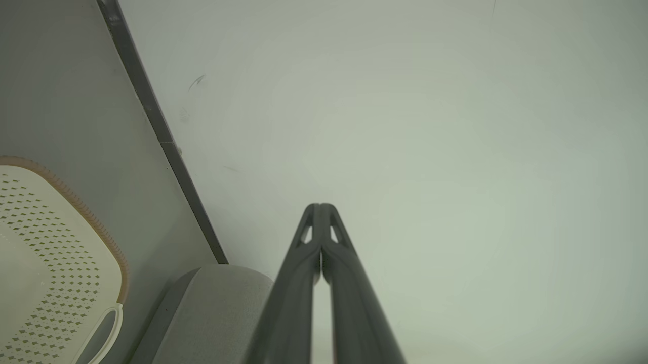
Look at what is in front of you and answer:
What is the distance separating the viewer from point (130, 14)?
568 millimetres

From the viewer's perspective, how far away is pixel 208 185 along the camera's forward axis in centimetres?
71.1

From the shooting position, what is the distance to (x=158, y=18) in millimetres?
574

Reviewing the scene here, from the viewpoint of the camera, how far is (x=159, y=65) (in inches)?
23.99

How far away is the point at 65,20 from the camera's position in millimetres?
457

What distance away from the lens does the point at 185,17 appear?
572 millimetres
